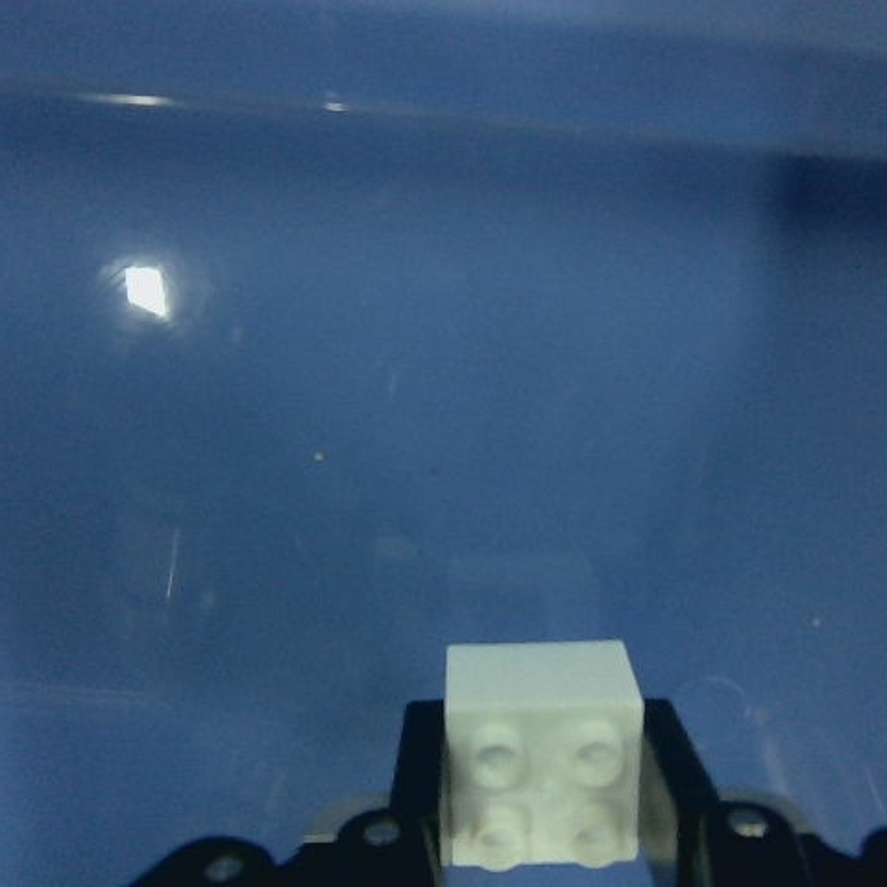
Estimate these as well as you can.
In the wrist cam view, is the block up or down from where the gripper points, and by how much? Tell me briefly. About 1.8 centimetres up.
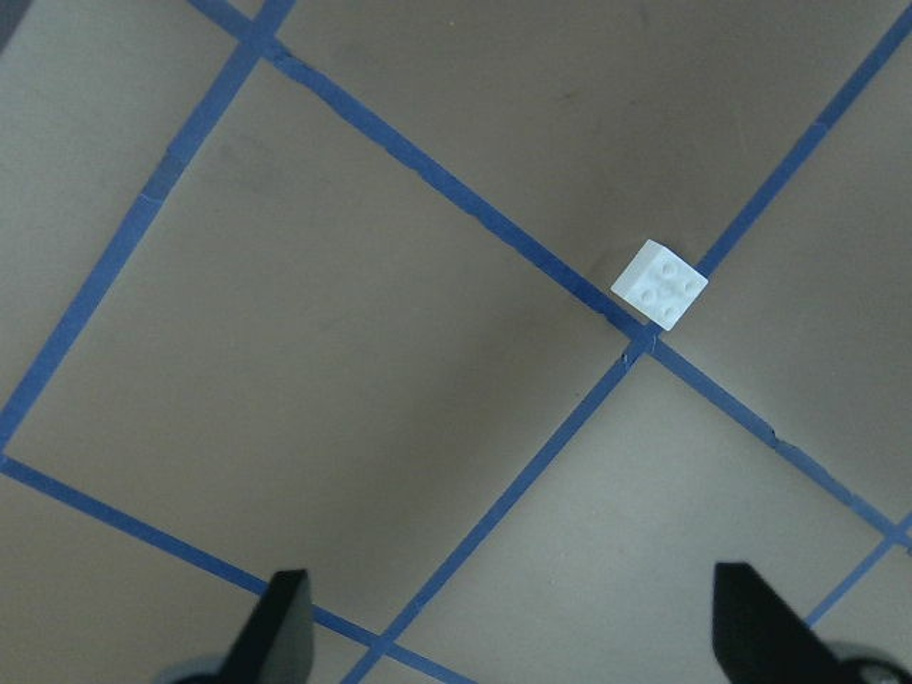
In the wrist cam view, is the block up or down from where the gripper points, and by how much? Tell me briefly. About 6.7 centimetres up.
